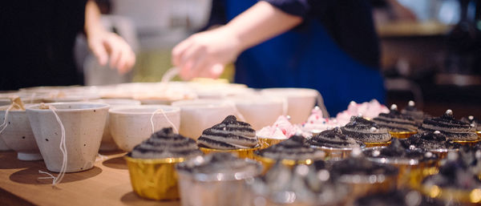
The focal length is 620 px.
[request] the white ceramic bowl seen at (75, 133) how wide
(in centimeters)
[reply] About 7.8 centimeters.
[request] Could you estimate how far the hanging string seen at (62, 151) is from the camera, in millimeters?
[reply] About 678 millimeters.
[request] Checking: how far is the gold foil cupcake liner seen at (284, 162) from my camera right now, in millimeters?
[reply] About 587 millimeters.
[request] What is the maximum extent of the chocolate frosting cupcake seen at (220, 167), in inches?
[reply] About 2.9 inches.
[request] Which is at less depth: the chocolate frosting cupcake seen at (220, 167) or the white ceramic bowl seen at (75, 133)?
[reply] The chocolate frosting cupcake.
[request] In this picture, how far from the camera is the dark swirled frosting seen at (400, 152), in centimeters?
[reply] About 60.3 centimeters.
